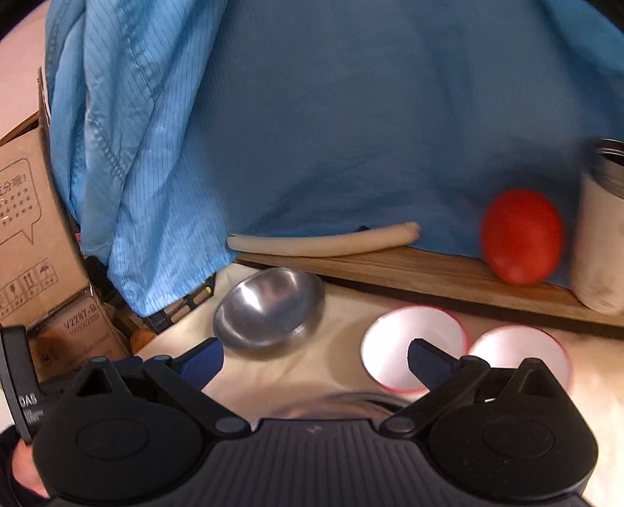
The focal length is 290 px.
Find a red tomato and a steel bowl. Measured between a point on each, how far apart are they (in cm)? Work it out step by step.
Red tomato: at (521, 236), depth ≈ 15.7 cm
Steel bowl: at (269, 308), depth ≈ 32.2 cm
Gap in the image plane ≈ 20.1 cm
Depth gap = 32.2 − 15.7 = 16.5 cm
Straight-line distance = √(gap in the image plane² + depth gap²) = √(20.1² + 16.5²) = 26.0 cm
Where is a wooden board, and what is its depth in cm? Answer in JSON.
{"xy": [410, 269], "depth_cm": 24.0}
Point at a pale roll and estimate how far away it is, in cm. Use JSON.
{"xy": [324, 242], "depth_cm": 28.5}
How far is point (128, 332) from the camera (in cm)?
33.5
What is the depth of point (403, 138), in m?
0.230
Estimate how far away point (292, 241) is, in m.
0.307
